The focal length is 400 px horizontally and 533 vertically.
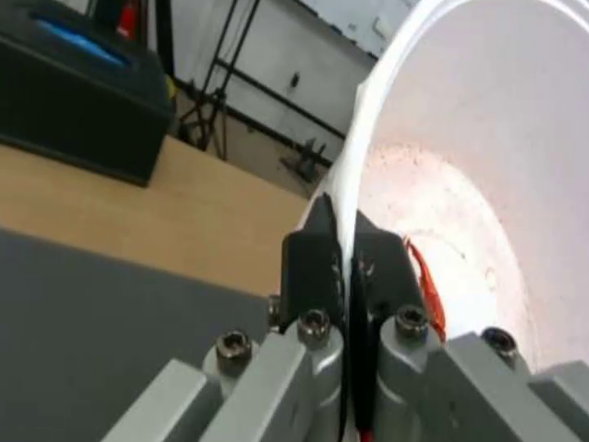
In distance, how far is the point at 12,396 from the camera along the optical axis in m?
0.28

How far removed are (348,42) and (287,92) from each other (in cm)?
55.1

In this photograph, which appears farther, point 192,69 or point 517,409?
point 192,69

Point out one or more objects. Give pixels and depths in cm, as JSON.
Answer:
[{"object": "black box", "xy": [58, 123], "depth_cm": 41.8}]

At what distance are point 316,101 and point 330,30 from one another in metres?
0.44

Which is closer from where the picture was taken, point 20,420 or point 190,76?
point 20,420

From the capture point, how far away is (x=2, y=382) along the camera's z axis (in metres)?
0.28

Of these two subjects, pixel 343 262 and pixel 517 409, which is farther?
pixel 343 262

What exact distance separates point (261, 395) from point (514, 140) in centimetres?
19.9

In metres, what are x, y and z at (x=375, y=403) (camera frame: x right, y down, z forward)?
(0.021, 0.034, 0.099)

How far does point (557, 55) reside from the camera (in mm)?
188

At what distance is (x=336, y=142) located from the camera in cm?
346.8

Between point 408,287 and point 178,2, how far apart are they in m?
2.81

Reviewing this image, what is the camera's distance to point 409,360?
0.293 ft

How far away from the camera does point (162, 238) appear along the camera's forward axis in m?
0.47

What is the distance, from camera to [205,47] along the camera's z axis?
2.76 meters

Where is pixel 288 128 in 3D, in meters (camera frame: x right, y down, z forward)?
(-0.045, -0.572, 3.259)

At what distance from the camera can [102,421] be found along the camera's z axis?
0.30 metres
